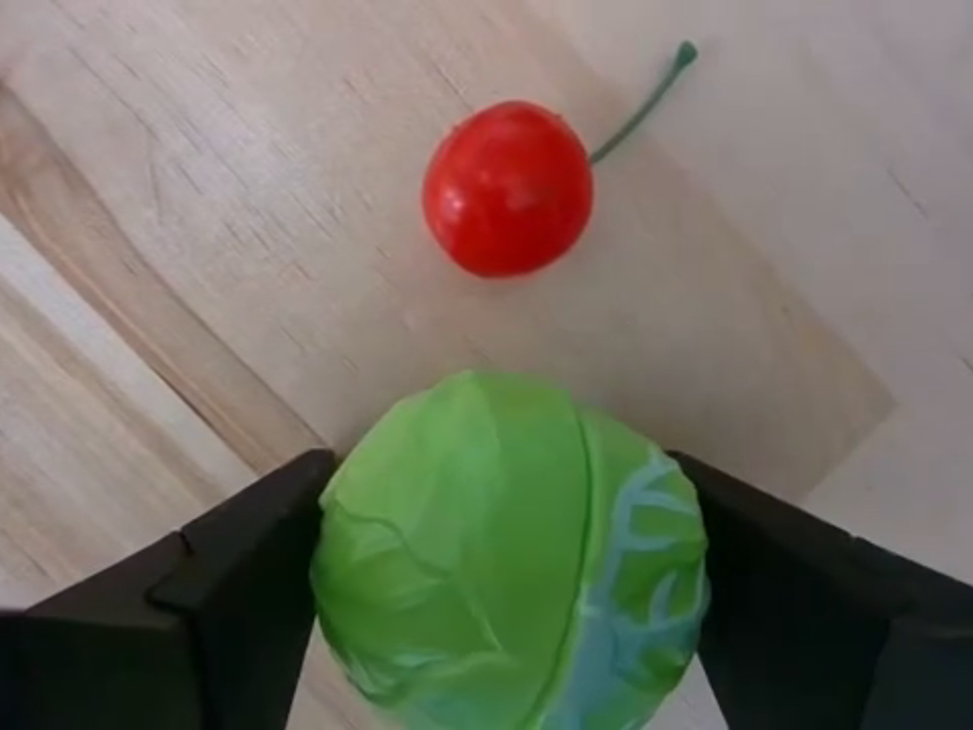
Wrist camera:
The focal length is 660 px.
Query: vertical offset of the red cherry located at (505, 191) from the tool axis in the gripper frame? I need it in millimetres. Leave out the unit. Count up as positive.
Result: 48
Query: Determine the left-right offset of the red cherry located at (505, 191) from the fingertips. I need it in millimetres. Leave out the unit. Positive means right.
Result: -2
